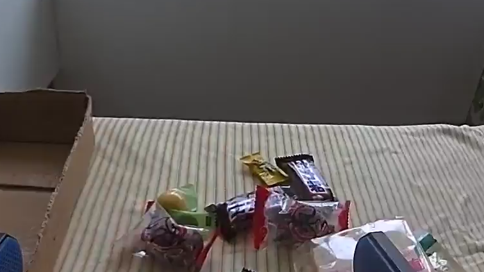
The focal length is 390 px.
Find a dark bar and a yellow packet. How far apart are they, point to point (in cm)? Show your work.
Dark bar: pixel (306, 177), depth ≈ 36.2 cm
Yellow packet: pixel (259, 167), depth ≈ 39.1 cm
Difference in the image plane ≈ 4.1 cm
Depth difference = 39.1 - 36.2 = 2.9 cm
Distance = √(difference in the image plane² + depth difference²) = √(4.1² + 2.9²) = 5.0 cm
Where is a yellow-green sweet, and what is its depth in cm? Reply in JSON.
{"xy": [177, 201], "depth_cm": 34.3}
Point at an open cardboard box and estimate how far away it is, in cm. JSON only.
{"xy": [62, 201], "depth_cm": 29.3}
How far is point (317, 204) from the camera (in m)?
0.316
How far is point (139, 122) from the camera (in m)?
0.471
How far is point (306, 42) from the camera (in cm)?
84.6
